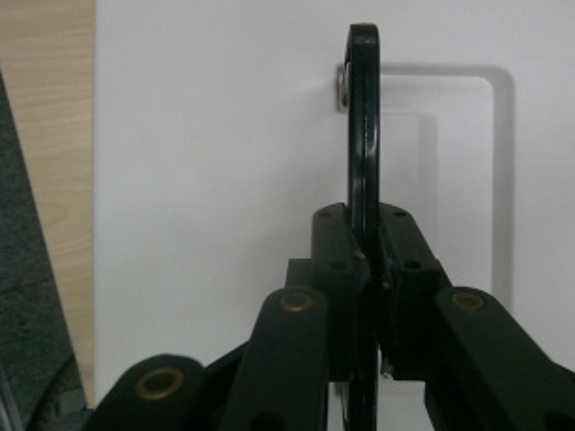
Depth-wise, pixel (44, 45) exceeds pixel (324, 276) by 23.3 centimeters.
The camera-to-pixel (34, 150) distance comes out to 32.3 centimeters.
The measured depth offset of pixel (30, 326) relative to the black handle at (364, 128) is 95.7 centimeters.
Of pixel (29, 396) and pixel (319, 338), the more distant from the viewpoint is pixel (29, 396).
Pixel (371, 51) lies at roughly 9.3 centimeters from the camera.
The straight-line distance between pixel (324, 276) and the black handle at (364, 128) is 3.8 centimeters.
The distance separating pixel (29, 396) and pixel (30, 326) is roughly 18.6 centimeters.
